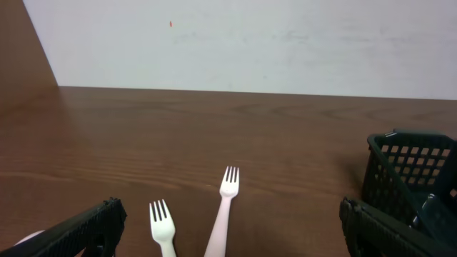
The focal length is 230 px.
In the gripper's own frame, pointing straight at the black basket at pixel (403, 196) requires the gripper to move down.
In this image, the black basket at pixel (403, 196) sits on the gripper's right.
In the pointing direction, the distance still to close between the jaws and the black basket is 9.6 centimeters.
